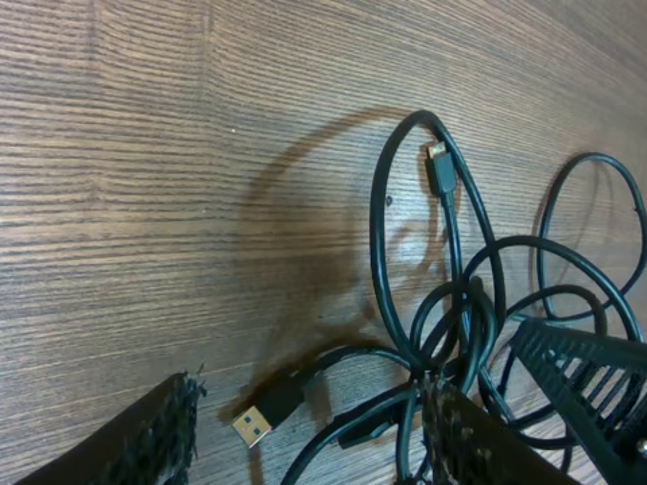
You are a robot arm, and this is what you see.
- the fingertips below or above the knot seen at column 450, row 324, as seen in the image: Below
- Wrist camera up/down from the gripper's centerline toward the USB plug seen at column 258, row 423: Down
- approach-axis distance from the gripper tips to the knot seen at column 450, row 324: 11 centimetres
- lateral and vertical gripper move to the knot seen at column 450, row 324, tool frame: 7 centimetres to the right, then 7 centimetres down
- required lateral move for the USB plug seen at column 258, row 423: Left
